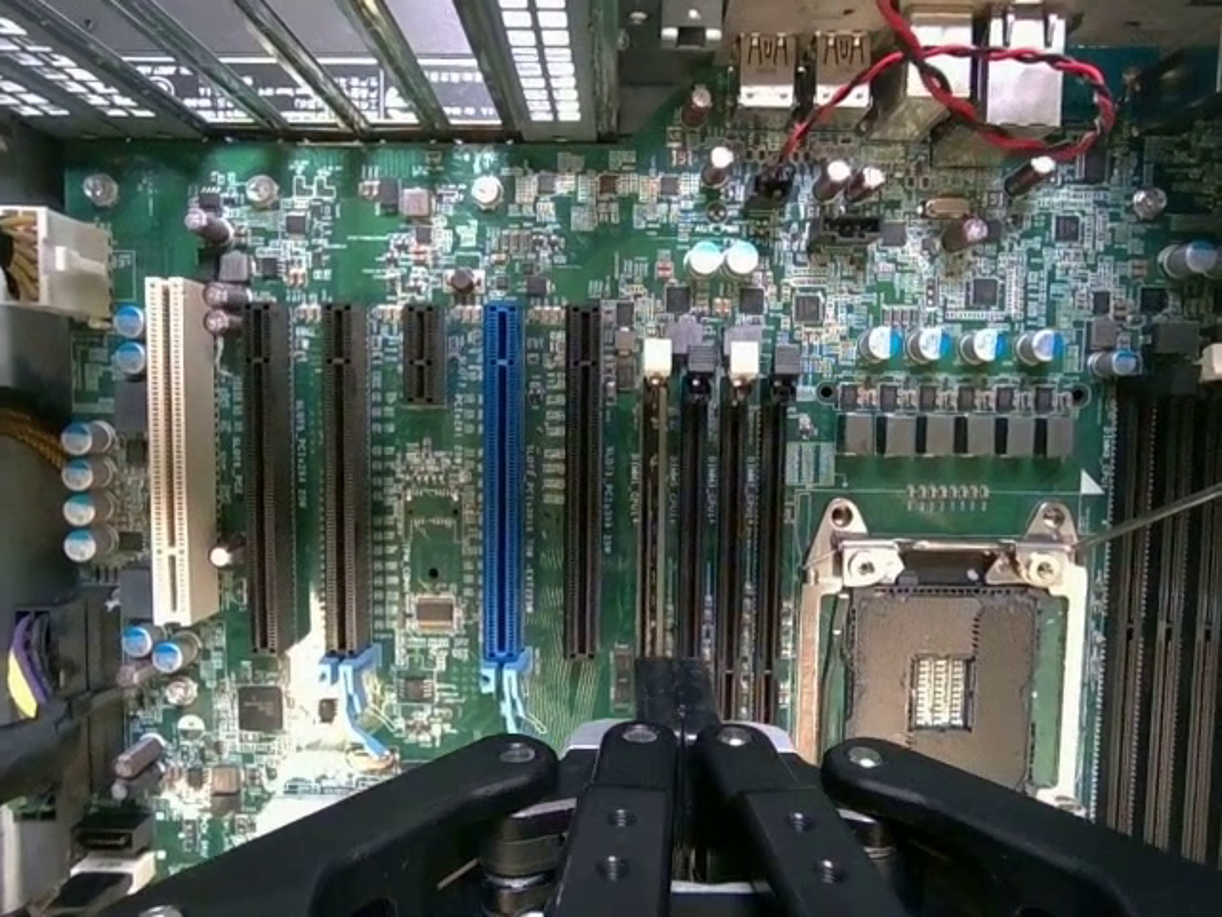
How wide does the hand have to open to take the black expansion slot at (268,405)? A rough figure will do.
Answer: 1 cm.
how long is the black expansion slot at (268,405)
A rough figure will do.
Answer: 9 cm.
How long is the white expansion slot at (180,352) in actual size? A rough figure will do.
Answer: 8 cm.
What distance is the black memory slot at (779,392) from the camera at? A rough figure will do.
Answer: 18 cm.
